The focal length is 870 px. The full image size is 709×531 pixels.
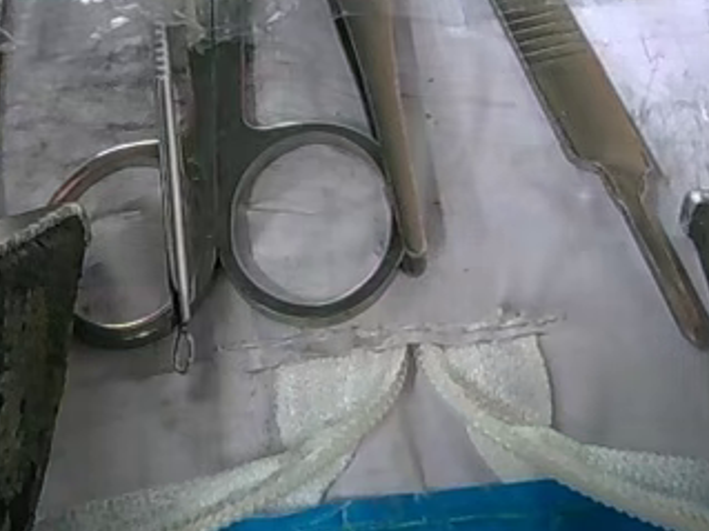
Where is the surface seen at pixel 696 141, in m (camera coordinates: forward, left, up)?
(0.109, -0.042, 0.016)

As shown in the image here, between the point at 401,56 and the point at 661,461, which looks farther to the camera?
the point at 401,56

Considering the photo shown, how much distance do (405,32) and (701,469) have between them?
63mm

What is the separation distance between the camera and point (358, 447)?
3.62 inches

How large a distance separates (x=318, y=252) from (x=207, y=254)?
13 millimetres

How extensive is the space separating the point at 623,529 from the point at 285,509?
33mm

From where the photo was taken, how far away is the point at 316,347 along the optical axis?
0.319 feet

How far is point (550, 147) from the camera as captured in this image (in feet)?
0.354

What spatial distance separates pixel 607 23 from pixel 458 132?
0.028 metres

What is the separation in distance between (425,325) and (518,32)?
0.044m

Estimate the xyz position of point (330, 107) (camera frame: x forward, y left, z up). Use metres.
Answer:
(0.111, 0.003, 0.020)

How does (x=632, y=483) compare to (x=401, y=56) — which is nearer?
(x=632, y=483)

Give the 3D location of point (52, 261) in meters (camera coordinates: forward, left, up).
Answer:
(0.091, 0.032, 0.000)

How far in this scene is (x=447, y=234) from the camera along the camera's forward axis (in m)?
0.103

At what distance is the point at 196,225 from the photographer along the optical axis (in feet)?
0.333

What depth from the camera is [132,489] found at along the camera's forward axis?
8.8 cm

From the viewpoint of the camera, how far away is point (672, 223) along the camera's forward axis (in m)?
0.103

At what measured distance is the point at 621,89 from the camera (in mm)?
112

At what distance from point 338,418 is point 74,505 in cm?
2.8

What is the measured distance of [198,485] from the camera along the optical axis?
8.7 centimetres
